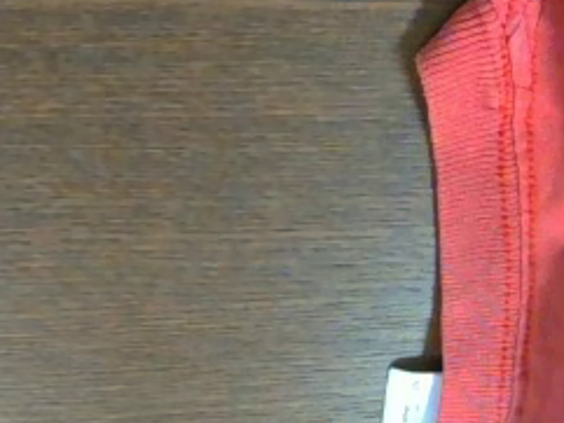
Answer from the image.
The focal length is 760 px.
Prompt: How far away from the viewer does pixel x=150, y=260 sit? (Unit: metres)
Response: 0.185 metres.

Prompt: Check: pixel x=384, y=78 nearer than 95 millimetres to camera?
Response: No.

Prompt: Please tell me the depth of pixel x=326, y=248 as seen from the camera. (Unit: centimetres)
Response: 19.1 centimetres.

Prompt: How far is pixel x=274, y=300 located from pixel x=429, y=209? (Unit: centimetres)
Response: 4.4 centimetres.

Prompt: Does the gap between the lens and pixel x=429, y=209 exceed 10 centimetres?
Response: Yes.

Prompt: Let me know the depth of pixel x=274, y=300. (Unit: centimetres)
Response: 19.4 centimetres.

